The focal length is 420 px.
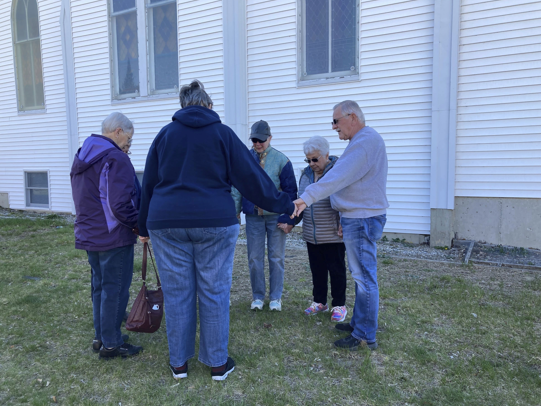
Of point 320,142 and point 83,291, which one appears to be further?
point 83,291

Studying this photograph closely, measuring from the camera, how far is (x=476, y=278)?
17.9 feet

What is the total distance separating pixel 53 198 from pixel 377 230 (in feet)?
35.9

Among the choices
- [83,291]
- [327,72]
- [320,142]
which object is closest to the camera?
[320,142]

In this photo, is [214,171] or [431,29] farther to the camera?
[431,29]

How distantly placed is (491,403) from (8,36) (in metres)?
14.8

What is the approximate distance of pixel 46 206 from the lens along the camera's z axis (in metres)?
12.1

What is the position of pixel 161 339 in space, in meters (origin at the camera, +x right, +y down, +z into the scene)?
(-0.98, 1.23, 3.79)

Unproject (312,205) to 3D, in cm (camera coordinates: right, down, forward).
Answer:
(40, 2, 402)

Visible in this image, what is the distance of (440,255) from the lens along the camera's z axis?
6.72m

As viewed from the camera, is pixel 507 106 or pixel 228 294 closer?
pixel 228 294

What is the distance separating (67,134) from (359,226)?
34.4ft

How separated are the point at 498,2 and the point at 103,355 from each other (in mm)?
7209

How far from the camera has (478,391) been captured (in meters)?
2.82

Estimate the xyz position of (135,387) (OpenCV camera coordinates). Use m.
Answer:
(-0.95, 1.29, 2.95)

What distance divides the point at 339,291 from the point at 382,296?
921 millimetres

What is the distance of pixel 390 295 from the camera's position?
4.84 meters

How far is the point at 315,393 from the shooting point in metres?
2.85

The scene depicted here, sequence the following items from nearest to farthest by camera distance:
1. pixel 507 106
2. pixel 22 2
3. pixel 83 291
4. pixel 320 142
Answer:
pixel 320 142, pixel 83 291, pixel 507 106, pixel 22 2

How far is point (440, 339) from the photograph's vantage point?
3652 millimetres

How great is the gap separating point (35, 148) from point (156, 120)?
15.5 ft

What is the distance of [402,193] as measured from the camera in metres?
7.42

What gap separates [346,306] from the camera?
4556mm
